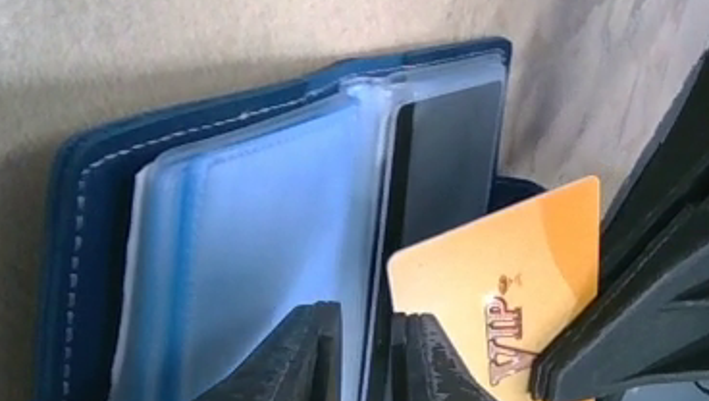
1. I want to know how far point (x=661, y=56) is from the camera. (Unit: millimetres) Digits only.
380
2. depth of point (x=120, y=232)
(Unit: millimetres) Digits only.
121
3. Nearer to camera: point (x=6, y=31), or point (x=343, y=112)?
point (x=6, y=31)
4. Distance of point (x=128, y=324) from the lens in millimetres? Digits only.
124
